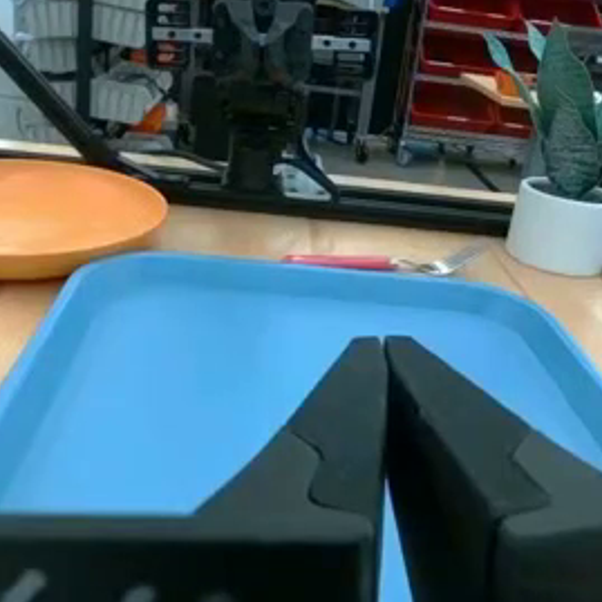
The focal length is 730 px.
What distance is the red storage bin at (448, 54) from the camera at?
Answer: 3738 mm
